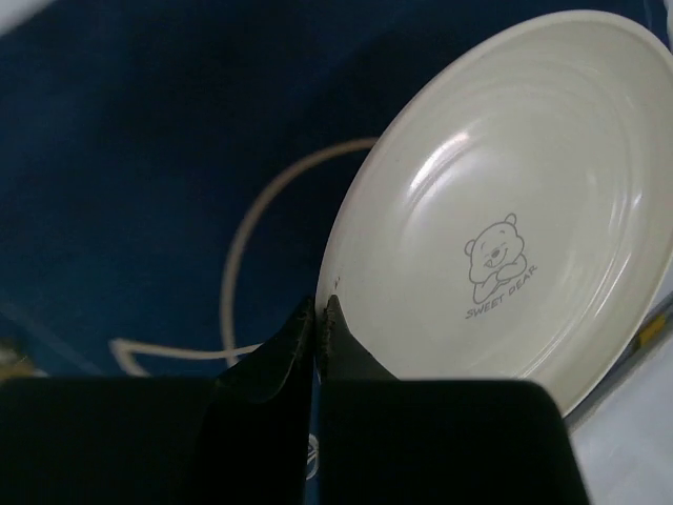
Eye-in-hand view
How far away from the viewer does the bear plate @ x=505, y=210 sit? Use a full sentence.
The depth of the bear plate @ x=505, y=210 is 16.5 cm.
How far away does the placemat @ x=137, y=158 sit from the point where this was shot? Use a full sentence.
In camera coordinates, the placemat @ x=137, y=158 has a depth of 20.3 cm.
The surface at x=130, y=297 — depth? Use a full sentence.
The distance from the camera to the surface at x=130, y=297 comes out to 22.1 cm.
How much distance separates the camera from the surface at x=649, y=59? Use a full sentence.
The range from the camera to the surface at x=649, y=59 is 14.3 cm.
